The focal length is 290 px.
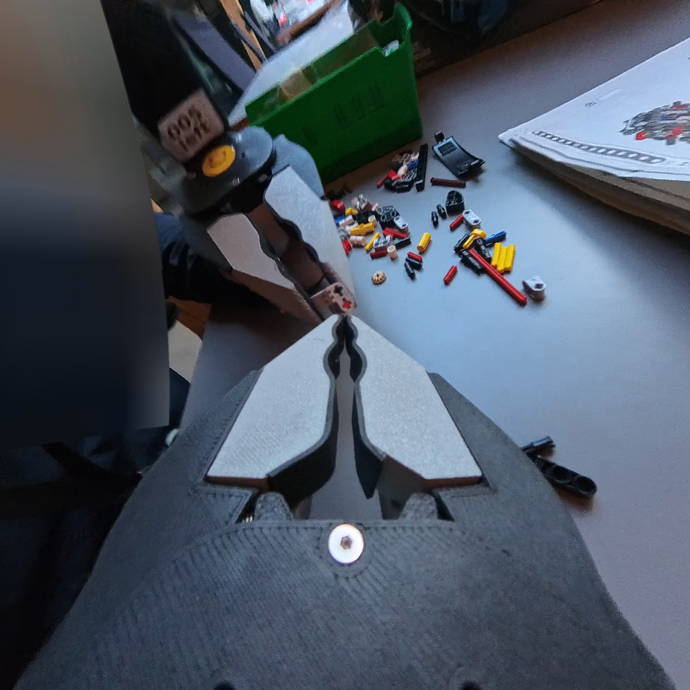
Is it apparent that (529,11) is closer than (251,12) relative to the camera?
Yes

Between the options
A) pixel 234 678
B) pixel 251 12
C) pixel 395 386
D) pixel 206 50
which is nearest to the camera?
pixel 234 678

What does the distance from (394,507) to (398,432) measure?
0.09m

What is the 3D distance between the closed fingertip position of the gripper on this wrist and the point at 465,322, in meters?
0.09

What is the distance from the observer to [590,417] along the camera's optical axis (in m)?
0.13

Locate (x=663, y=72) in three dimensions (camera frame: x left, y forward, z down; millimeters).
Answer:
(-265, 240, -226)

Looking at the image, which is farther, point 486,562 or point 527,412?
point 527,412

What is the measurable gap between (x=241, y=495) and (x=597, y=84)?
0.44 metres

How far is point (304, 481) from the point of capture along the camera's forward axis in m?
0.07

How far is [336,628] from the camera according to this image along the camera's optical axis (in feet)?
0.13

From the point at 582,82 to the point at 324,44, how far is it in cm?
37.8

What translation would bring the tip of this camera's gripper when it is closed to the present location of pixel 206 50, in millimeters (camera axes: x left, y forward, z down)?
(426, 742, -897)

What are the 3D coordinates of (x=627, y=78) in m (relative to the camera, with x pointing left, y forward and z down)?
(-0.252, 0.258, -0.237)

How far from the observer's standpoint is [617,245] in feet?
0.57

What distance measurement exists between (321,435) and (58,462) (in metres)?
0.22

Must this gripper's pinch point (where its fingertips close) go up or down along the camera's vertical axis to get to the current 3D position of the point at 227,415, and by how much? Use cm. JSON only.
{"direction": "down", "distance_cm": 3.3}

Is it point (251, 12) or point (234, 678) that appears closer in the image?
point (234, 678)

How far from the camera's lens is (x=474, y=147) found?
30.6 cm

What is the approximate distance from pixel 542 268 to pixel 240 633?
0.23 meters

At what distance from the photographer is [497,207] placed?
23.9 cm

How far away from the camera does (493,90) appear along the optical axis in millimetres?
360

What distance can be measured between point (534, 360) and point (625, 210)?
0.12 meters

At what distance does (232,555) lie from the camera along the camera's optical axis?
0.05 m

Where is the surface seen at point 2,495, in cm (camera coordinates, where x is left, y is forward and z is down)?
(19.6, 16.6, 8.6)

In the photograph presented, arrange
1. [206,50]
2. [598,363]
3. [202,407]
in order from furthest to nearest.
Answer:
[206,50] > [202,407] > [598,363]

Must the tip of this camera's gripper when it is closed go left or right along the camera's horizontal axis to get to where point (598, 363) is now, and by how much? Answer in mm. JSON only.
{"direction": "right", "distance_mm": 127}

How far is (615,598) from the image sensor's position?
0.10m
